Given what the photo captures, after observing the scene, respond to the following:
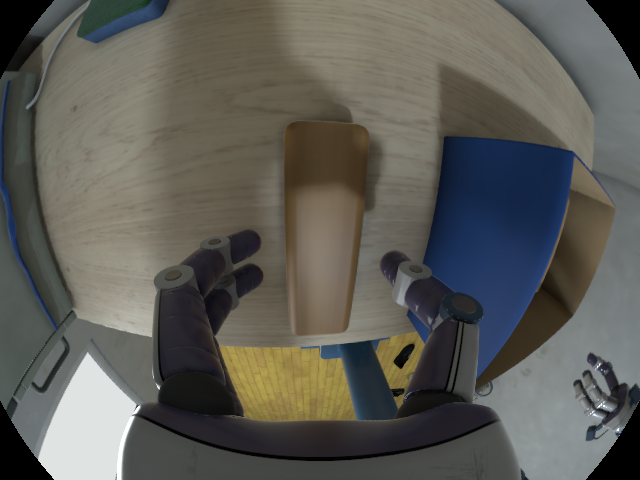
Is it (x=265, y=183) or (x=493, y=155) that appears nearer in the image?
(x=493, y=155)

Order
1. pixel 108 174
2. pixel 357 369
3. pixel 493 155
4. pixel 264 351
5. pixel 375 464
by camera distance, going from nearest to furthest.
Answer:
1. pixel 375 464
2. pixel 493 155
3. pixel 108 174
4. pixel 357 369
5. pixel 264 351

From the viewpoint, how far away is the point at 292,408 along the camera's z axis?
1810mm

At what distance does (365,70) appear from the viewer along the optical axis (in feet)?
0.400

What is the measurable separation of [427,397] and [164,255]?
20.8cm

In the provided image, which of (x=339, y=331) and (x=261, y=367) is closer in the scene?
(x=339, y=331)

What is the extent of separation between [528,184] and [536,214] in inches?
0.68

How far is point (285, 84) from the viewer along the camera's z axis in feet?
0.399

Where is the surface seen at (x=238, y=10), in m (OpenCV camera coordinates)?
(-0.062, -0.174, 0.087)

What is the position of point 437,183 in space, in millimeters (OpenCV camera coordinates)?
(102, -49, 165)

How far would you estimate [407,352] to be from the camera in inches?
59.16

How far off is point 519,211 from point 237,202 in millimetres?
188

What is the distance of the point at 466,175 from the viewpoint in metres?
0.129

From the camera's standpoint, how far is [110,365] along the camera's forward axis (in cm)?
58.4

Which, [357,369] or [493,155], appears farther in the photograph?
[357,369]

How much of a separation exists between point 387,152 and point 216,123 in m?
0.128

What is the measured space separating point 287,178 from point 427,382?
0.113 m

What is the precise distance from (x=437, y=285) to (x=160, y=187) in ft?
0.652

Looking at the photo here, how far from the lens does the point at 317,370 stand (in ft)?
4.959

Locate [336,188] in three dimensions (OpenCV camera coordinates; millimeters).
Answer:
(9, -29, 119)

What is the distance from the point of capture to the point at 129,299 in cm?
17.3

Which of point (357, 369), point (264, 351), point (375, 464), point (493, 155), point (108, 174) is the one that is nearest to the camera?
point (375, 464)

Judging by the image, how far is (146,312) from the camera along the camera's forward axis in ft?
0.597
